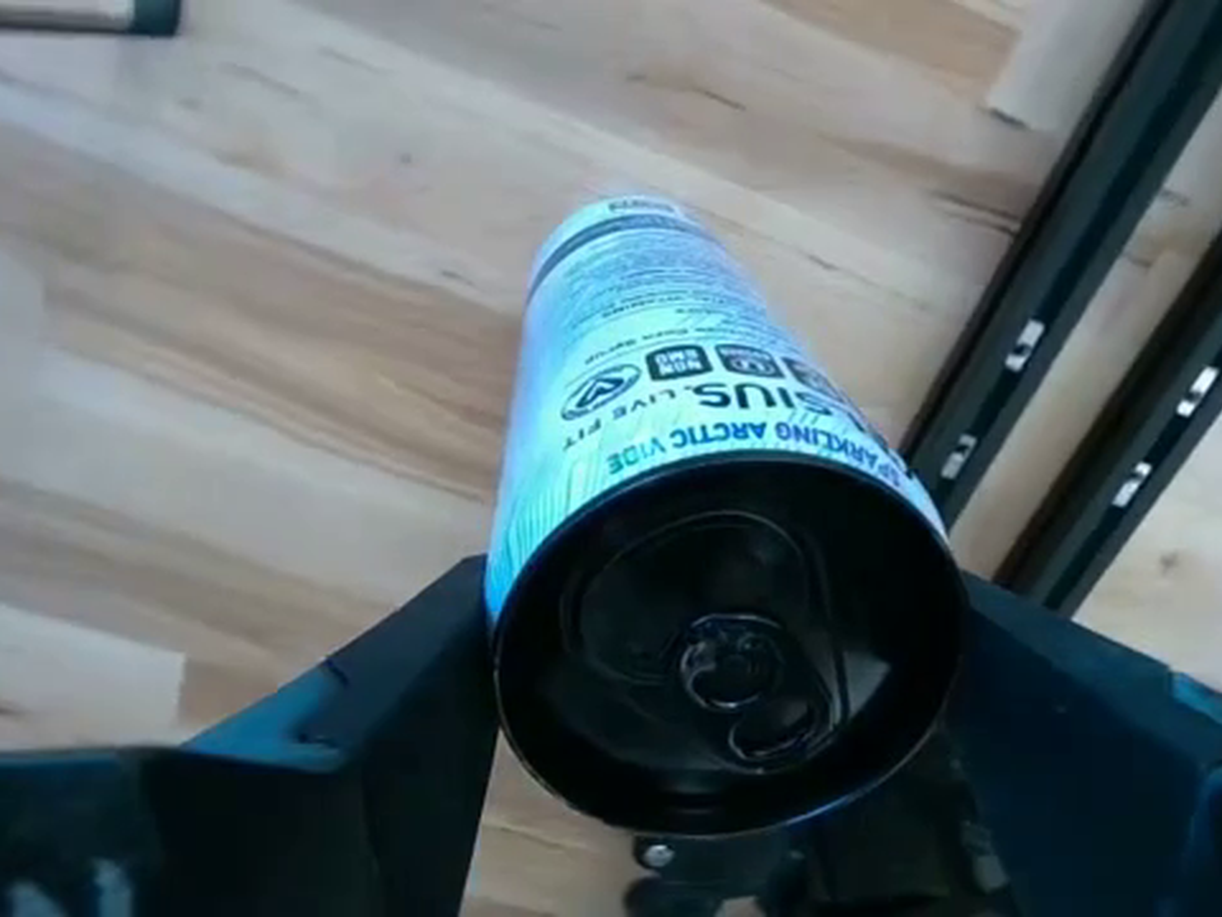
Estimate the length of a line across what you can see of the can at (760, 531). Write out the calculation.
Actual size ≈ 5.3 cm
Edges: (500, 492), (953, 561)
Size in the image = √((953 - 500)² + (561 - 492)²) = 458 px
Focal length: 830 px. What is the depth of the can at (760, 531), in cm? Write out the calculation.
Distance = focal length · actual size / size in the image = 830 · 5.3 / 458 = 9.6 cm
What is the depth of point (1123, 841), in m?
0.072
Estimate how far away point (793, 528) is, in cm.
8.9
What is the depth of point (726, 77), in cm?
21.9
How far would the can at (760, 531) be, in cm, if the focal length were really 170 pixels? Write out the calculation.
Distance = focal length · actual size / size in the image = 170 · 5.3 / 458 = 2.0 cm
